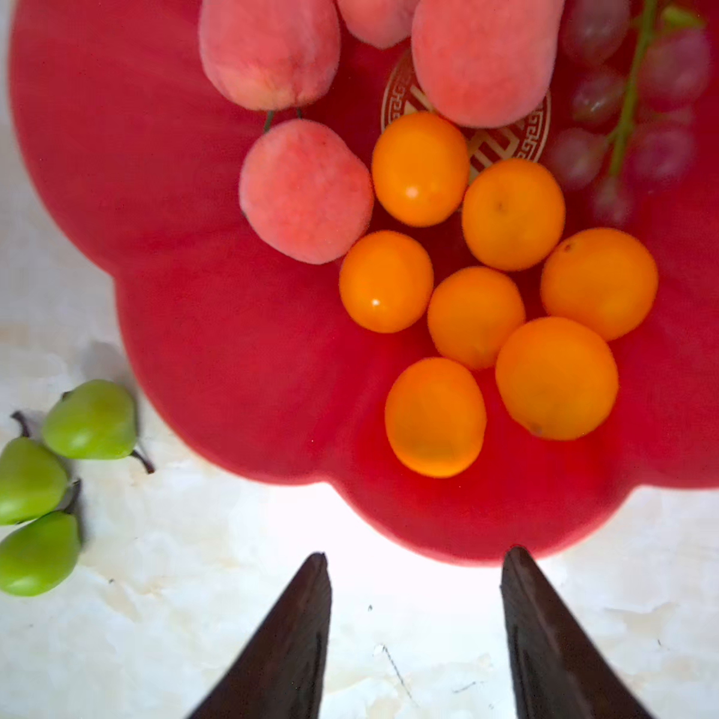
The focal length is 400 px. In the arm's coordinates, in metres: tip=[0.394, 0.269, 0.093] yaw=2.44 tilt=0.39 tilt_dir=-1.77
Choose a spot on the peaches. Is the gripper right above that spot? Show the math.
Peaches: at (478, 56)
Spot straight below the gripper: (430, 515)
Gap right in the picture ≈ 0.011 m
Gap up in the picture ≈ 0.120 m
Picture right, in the arm's axes = (cos(yaw), sin(yaw)) = (cos(2.44), sin(2.44)) = (-0.764, 0.645)
Picture up, in the arm's axes = (-sin(yaw), cos(yaw)) = (-0.645, -0.764)
Move = gap right · picture right + gap up · picture up = 0.011 · (-0.764, 0.645) + 0.120 · (-0.645, -0.764) = (-0.086, -0.085) m
Target = tip + move = (0.394, 0.269) + (-0.086, -0.085) = (0.308, 0.184) m
Length of the move = √((-0.086)² + (-0.085)²) = 0.121 m
Lined up (within 0.02 m)? 0.121 ≥ 0.02, so no
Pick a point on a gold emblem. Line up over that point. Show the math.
Gold emblem: at (504, 144)
Spot straight below the gripper: (430, 515)
Gap right in the picture ≈ 0.019 m
Gap up in the picture ≈ 0.109 m
Picture right, in the arm's axes = (cos(yaw), sin(yaw)) = (cos(2.44), sin(2.44)) = (-0.764, 0.645)
Picture up, in the arm's axes = (-sin(yaw), cos(yaw)) = (-0.645, -0.764)
Move = gap right · picture right + gap up · picture up = 0.019 · (-0.764, 0.645) + 0.109 · (-0.645, -0.764) = (-0.085, -0.071) m
Target = tip + move = (0.394, 0.269) + (-0.085, -0.071) = (0.309, 0.198) m
Length of the move = √((-0.085)² + (-0.071)²) = 0.111 m
Lined up already (within 0.02 m)? 0.111 ≥ 0.02, so no
